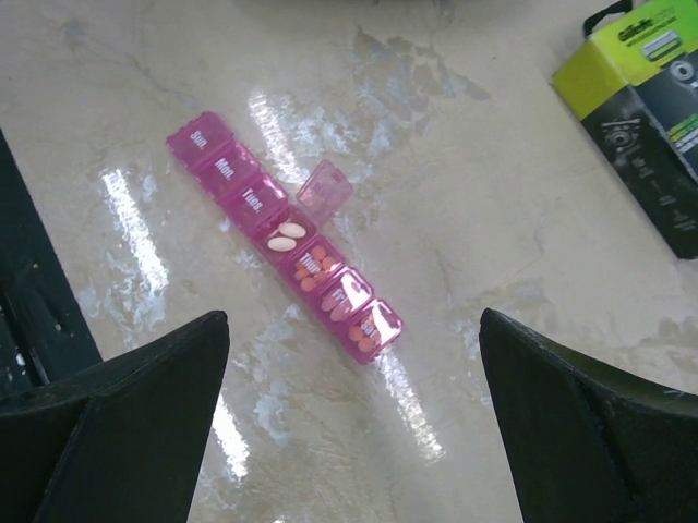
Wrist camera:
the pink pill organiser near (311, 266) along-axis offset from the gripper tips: 9.8 cm
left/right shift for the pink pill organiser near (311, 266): 2.9 cm left
